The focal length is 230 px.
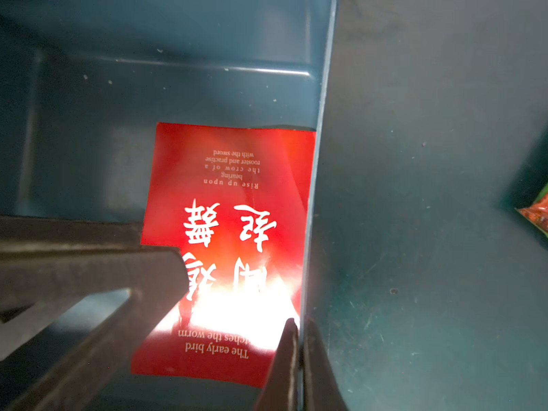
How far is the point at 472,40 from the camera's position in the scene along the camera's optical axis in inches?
5.58

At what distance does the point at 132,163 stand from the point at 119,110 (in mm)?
35

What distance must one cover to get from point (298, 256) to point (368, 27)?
14.8cm

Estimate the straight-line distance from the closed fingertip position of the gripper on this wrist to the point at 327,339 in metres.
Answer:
0.059

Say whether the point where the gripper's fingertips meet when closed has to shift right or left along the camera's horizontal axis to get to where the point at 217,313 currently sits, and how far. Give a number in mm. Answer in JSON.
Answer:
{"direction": "left", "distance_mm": 41}

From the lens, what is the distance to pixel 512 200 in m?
0.133

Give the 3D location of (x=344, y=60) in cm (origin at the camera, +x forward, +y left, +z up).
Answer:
(15.0, -4.7, 9.0)

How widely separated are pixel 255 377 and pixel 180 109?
0.159 metres

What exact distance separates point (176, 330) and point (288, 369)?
98mm

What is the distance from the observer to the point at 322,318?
14.2cm

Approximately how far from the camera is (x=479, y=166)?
13.7cm

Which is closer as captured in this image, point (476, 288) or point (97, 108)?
point (476, 288)

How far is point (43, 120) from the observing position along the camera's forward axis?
0.168 metres

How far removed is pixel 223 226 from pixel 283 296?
0.052m

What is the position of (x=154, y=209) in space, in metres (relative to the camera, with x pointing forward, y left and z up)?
(0.152, 0.075, -0.002)

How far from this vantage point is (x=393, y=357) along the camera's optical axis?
0.137 metres

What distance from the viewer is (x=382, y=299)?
139 millimetres

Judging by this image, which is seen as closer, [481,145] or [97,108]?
[481,145]

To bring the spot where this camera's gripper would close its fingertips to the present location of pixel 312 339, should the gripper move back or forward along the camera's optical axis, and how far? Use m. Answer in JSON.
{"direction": "back", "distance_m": 0.018}

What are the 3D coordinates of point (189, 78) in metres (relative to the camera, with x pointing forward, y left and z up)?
(0.154, 0.054, 0.077)

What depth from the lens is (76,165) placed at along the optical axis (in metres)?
0.165

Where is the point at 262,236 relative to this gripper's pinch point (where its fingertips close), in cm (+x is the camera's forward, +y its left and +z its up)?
(4.2, 1.4, 3.3)

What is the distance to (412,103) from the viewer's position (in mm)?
143

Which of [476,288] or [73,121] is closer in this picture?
[476,288]
